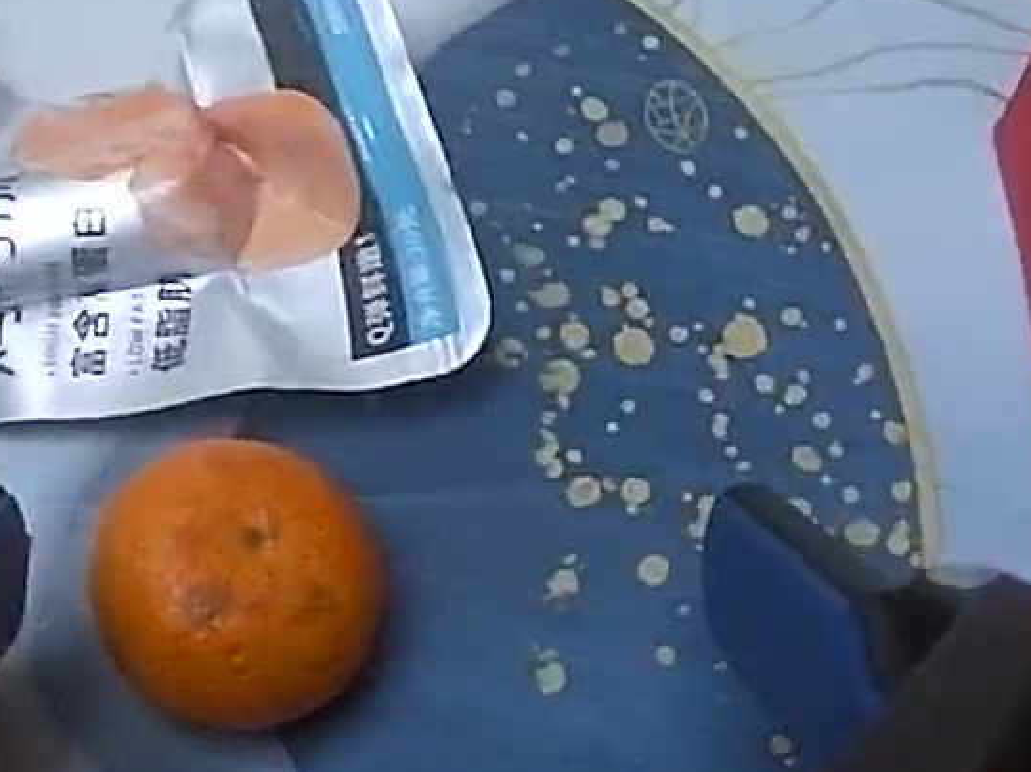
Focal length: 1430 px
[request] Does the orange at pixel [238, 583] exceed the width that fits between gripper fingers opened to 5 centimeters? Yes or no?
[reply] no
[request] What 3D move in camera directions (left/right, up/down, forward/back) takes the white pouch at pixel [140, 211] to the position of the orange at pixel [238, 583]? Give it in centimetres.
[reply] right: 1.8 centimeters, down: 4.3 centimeters, back: 4.3 centimeters
